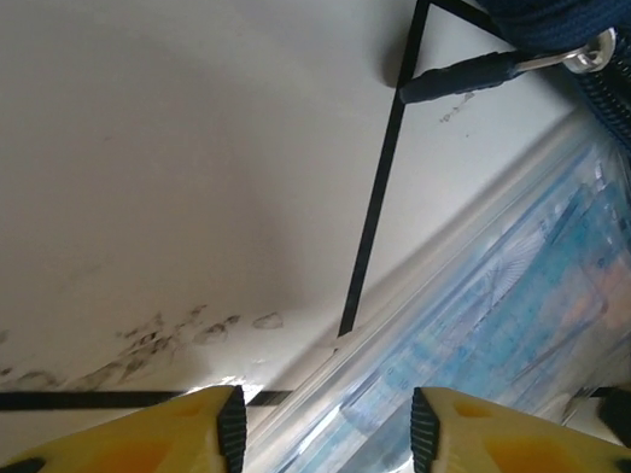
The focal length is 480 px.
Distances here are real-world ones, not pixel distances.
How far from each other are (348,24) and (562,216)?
0.090 m

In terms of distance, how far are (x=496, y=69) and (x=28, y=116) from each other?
8.5 cm

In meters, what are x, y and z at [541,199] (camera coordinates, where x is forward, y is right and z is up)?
(0.139, 0.066, 0.011)

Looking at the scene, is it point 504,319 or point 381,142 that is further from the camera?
point 504,319

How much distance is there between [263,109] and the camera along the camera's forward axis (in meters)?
0.098

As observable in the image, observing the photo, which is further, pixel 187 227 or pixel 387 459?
pixel 387 459

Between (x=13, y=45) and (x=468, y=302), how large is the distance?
0.390 feet

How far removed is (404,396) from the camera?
5.10 inches

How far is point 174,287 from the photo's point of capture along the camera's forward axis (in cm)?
9.7

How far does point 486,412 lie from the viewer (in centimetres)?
7.8

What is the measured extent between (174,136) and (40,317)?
0.041 m

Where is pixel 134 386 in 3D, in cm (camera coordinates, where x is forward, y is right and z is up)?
(9.7, -3.7, -3.1)

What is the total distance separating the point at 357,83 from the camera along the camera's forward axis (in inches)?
4.17

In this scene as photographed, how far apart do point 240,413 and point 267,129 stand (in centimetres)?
5.6

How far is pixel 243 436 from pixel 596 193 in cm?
12.9

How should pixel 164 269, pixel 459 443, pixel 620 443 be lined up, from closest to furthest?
pixel 459 443 < pixel 164 269 < pixel 620 443

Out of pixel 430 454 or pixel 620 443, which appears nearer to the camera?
pixel 430 454

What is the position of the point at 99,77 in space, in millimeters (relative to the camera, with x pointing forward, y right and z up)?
(84, -38, 28)

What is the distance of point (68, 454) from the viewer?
0.065m

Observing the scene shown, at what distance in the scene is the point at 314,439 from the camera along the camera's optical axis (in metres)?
0.120

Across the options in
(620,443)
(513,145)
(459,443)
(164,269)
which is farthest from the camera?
(620,443)

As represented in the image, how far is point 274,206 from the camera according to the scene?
103mm

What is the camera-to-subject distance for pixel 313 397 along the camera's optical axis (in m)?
0.117
